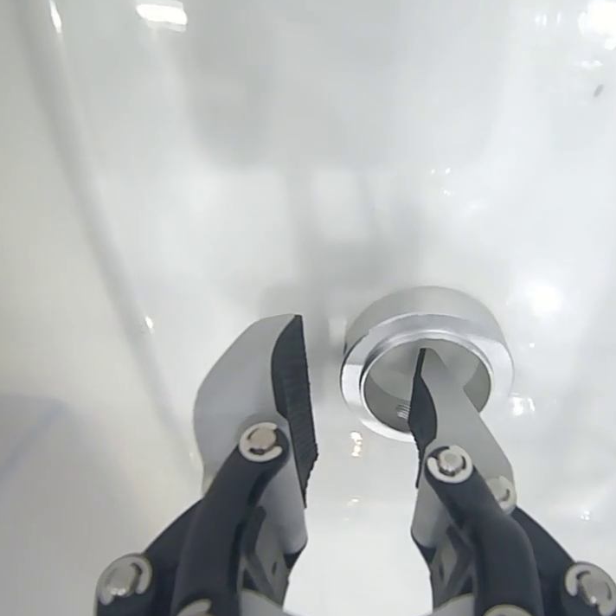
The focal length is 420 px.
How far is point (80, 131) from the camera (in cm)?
9.4
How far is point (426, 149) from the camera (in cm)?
9.2
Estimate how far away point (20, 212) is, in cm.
10.7
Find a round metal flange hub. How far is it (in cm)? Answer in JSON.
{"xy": [448, 322], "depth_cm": 11.0}
